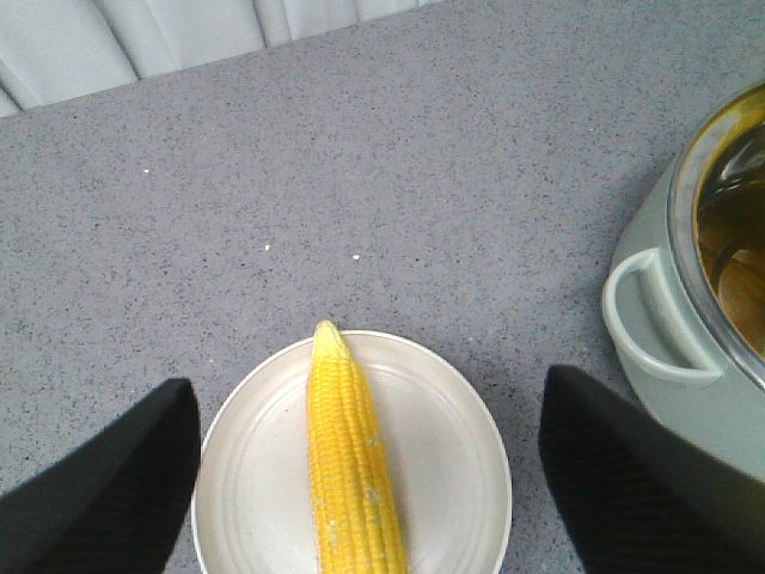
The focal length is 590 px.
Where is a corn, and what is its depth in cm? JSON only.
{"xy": [356, 529], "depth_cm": 33.3}
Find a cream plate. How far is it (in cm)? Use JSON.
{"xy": [447, 459], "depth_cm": 38.5}
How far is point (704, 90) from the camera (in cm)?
51.0
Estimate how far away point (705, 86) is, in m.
0.512
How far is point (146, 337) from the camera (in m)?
0.452
